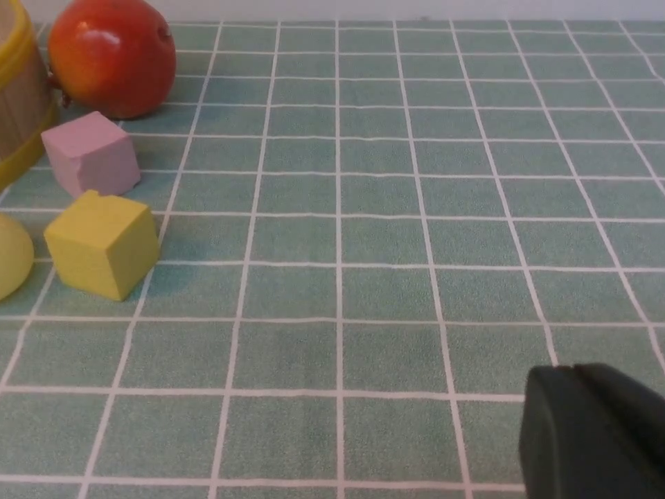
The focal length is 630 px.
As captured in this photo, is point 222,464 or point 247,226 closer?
point 222,464

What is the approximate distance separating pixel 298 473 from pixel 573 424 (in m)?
0.163

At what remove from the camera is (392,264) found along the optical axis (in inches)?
12.56

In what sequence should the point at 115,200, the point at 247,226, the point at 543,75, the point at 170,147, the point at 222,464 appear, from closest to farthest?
1. the point at 222,464
2. the point at 115,200
3. the point at 247,226
4. the point at 170,147
5. the point at 543,75

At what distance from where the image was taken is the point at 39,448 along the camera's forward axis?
0.795ft

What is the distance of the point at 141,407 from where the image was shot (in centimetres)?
25.6

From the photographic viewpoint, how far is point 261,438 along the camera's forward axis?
0.246 meters

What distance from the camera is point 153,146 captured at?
1.300 ft

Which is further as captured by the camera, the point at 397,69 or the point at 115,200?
the point at 397,69

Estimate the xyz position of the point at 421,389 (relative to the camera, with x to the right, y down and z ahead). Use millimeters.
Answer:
(37, 59, 263)

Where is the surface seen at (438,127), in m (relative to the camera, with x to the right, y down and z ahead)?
(0.070, -0.080, 0.415)

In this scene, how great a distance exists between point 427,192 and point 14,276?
220 millimetres

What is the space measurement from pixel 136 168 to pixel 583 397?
12.16 inches

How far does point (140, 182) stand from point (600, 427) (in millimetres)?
322

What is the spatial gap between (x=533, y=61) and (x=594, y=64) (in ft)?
0.144

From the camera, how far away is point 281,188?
36.5cm

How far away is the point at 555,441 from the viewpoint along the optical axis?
0.290 ft

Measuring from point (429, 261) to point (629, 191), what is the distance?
134mm

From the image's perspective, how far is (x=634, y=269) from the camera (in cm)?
31.7

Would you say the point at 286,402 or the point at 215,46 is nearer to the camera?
the point at 286,402

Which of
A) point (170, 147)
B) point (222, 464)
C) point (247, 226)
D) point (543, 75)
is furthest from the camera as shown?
point (543, 75)

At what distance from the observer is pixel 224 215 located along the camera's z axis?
348 mm

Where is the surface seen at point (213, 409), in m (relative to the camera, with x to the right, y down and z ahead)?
(-0.049, 0.066, 0.256)
